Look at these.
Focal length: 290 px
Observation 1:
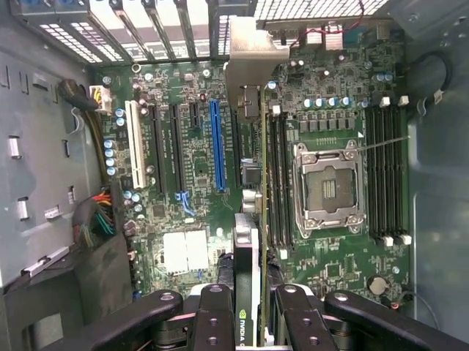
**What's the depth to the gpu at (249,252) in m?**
0.130 m

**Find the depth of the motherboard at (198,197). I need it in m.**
0.303 m

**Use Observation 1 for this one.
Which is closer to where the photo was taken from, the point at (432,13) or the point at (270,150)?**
the point at (432,13)

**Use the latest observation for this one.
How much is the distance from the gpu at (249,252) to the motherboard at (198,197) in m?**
0.179 m

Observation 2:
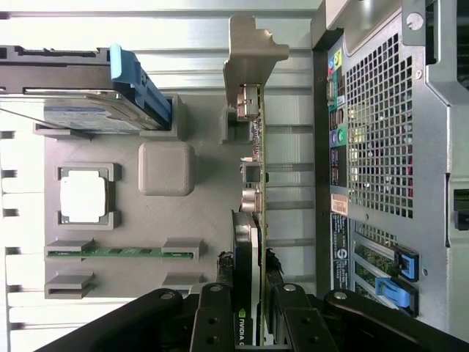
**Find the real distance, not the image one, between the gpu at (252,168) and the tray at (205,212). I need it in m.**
0.156 m

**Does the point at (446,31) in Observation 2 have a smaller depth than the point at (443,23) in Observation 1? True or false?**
true

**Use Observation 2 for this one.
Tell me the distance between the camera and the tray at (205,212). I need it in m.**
0.293 m

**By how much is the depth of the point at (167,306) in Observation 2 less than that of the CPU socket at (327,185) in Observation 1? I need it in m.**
0.216 m

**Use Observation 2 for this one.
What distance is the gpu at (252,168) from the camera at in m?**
0.147 m

